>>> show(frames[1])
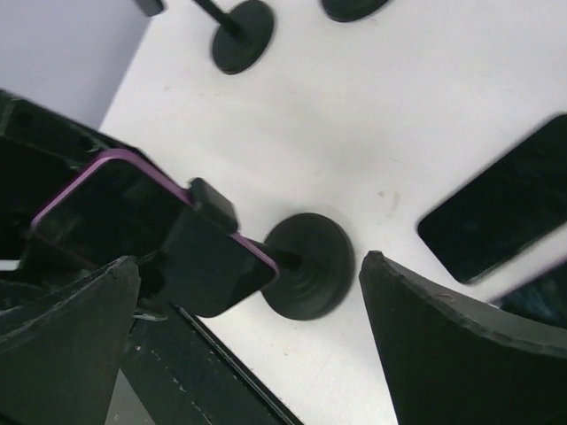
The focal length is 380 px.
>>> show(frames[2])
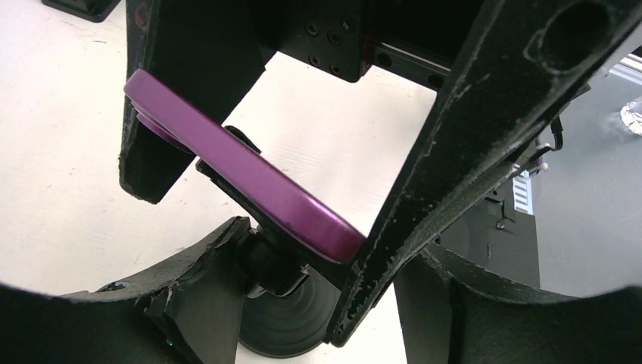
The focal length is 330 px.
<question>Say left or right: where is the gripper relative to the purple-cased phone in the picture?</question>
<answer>Right.</answer>
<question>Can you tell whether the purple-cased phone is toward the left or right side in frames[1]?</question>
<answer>Left.</answer>
